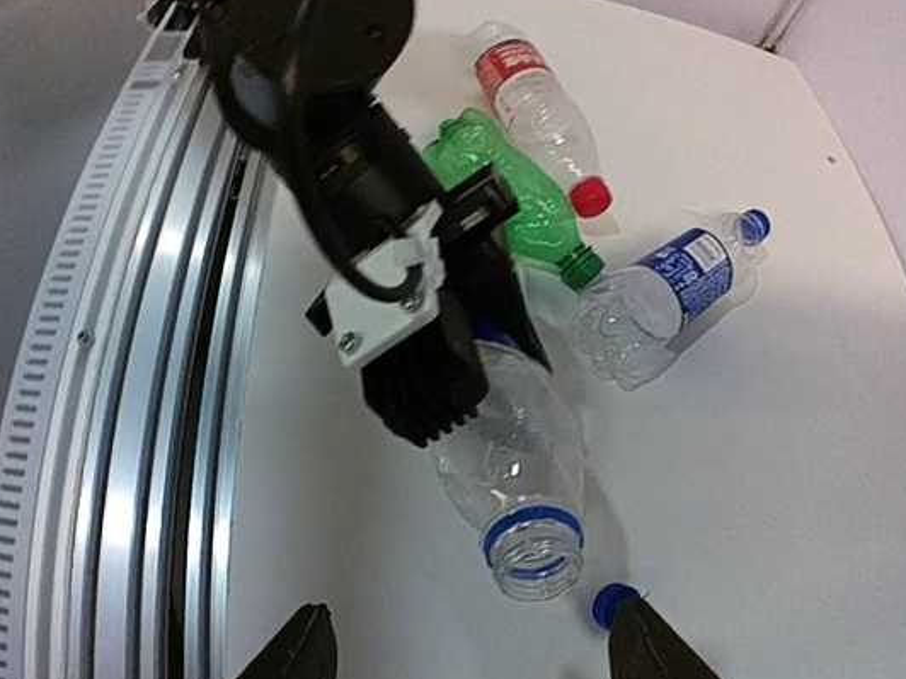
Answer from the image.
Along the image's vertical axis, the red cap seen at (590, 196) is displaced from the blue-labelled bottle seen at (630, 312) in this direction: up.
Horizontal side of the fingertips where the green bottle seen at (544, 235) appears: right
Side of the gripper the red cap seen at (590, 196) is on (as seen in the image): right
